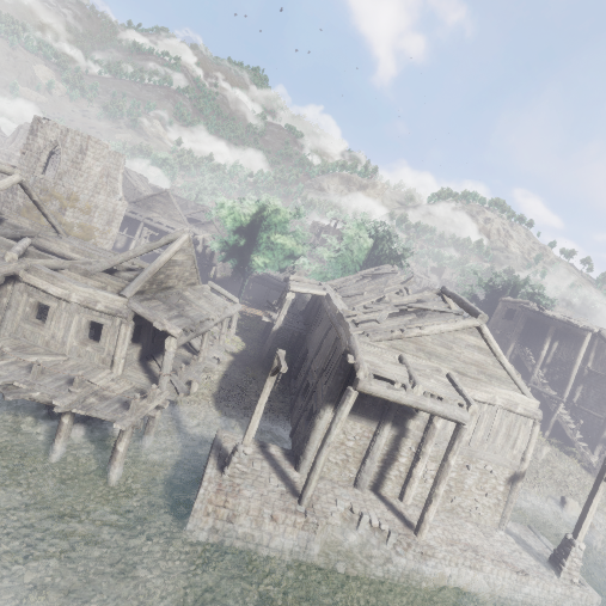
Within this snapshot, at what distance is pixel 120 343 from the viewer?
52.7 ft

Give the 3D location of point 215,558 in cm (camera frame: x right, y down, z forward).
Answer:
(-263, 783, 1237)

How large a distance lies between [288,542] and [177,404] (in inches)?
356

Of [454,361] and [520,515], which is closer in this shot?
[454,361]

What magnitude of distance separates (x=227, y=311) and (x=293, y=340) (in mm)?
6596

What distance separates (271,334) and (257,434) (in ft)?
23.4

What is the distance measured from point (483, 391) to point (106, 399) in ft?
49.6

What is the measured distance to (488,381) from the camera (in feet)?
53.9

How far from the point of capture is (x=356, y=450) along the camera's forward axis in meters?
16.2

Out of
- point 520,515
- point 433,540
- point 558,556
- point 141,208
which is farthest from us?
point 141,208

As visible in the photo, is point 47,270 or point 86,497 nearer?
point 86,497

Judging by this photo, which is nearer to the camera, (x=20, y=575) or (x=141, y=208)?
(x=20, y=575)

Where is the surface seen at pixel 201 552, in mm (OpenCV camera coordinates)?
(-3113, 7738, 12537)

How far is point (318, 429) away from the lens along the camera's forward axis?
15621 millimetres

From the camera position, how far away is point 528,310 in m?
29.7

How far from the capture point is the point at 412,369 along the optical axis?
48.1 ft

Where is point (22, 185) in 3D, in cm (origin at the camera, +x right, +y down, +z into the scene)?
(-1475, -622, 2068)

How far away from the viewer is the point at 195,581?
37.9ft

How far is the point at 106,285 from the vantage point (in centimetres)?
1866

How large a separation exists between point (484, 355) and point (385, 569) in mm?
8877

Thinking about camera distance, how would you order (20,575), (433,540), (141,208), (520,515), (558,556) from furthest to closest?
(141,208) > (520,515) > (558,556) > (433,540) > (20,575)

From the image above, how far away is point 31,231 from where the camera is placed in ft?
74.6

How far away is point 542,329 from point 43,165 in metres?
42.7
